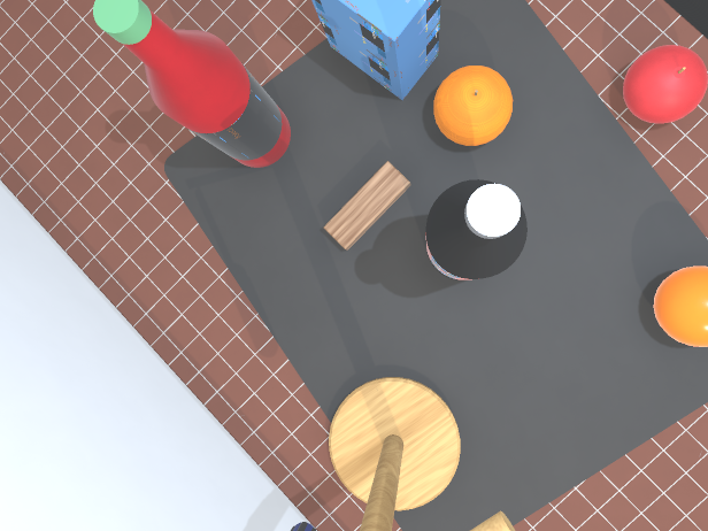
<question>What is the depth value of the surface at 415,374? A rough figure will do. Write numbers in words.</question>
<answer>Sixty-two centimetres.</answer>
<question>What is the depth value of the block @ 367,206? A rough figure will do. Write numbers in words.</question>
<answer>Sixty-one centimetres.</answer>
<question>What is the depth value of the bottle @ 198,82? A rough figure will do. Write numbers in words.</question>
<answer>Forty-four centimetres.</answer>
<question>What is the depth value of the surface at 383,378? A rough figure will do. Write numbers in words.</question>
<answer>Sixty-two centimetres.</answer>
